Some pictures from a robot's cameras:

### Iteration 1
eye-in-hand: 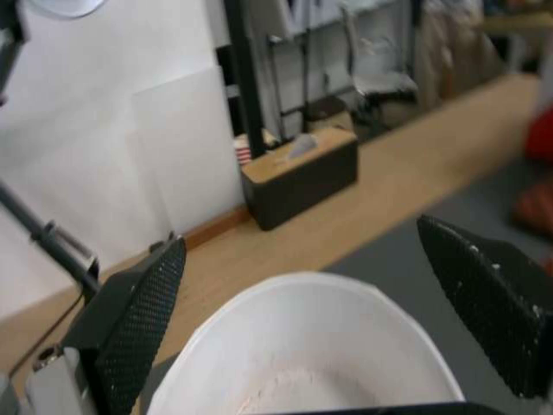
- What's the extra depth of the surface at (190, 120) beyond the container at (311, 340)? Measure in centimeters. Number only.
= 19.5
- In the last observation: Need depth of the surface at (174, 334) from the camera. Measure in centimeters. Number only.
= 42.5
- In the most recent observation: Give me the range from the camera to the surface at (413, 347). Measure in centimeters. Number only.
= 24.2

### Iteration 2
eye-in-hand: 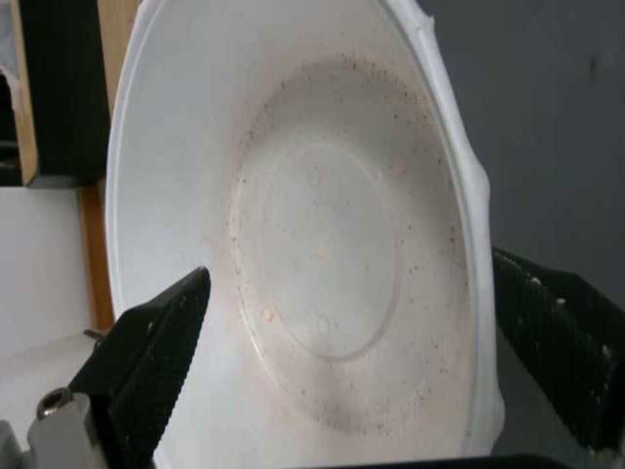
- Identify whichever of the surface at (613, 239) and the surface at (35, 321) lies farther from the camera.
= surface at (35, 321)
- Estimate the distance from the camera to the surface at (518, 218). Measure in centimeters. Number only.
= 17.5
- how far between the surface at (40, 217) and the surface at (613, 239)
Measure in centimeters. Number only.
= 57.0
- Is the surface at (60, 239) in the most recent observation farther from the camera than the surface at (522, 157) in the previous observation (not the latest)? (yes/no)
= No
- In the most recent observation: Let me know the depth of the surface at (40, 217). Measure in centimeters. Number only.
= 41.5
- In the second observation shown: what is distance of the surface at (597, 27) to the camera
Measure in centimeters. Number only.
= 14.7
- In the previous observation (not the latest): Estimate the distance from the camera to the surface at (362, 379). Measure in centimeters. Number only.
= 29.3
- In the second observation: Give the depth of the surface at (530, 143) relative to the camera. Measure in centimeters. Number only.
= 16.7
